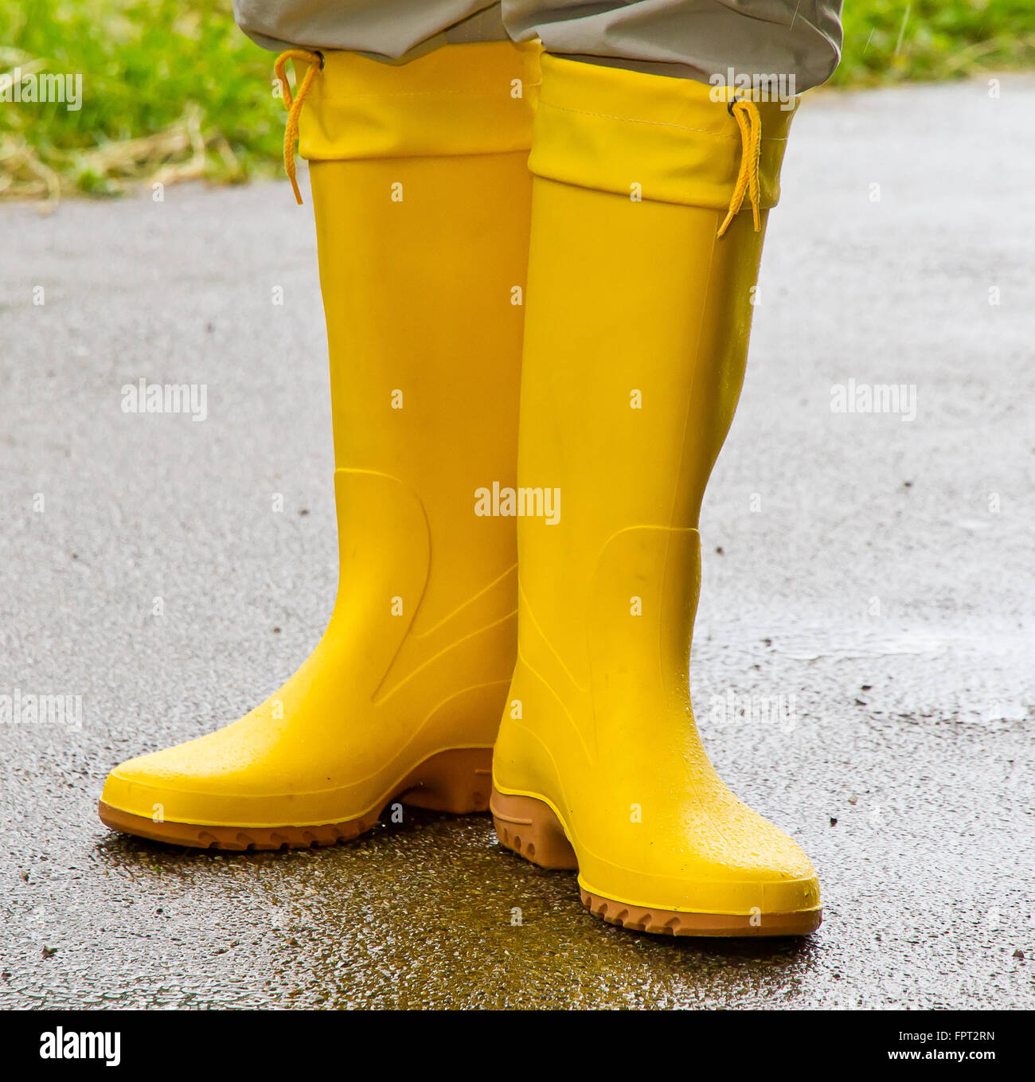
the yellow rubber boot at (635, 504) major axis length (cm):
39.2
